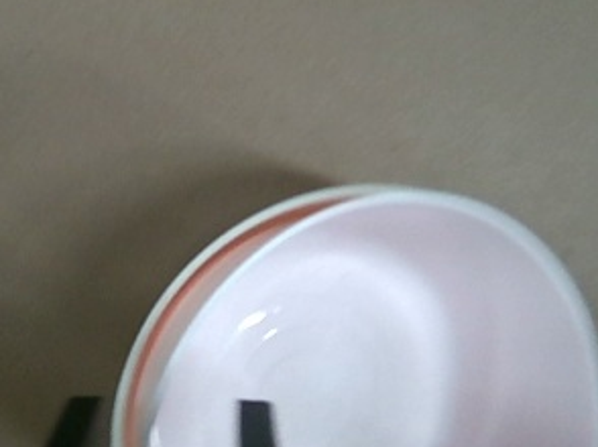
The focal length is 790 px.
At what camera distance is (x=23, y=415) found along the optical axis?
211 mm

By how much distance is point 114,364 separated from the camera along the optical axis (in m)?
0.216

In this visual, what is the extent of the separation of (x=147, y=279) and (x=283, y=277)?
38mm

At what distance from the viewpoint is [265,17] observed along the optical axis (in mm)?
213

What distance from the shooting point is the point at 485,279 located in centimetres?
20.9

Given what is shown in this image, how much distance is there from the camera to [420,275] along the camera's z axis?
8.40 inches

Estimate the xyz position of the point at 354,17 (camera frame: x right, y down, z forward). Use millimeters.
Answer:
(15, -58, 219)

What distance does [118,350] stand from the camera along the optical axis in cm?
21.6

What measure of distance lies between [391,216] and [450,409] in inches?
2.32

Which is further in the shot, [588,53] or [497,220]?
[588,53]

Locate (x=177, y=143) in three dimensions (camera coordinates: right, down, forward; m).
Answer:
(-0.033, -0.022, 0.212)

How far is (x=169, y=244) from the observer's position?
21.5 centimetres

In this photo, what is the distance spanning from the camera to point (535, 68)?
23.4cm

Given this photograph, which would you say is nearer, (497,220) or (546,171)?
(497,220)

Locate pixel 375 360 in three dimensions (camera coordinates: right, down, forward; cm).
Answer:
(2.0, 3.7, 21.9)

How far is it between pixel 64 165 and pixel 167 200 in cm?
2.9

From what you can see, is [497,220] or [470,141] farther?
[470,141]

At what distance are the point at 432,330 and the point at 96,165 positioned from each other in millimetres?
100

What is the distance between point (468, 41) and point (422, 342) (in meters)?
0.086

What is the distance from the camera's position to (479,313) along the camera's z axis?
0.213 m

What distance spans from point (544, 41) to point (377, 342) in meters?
0.100
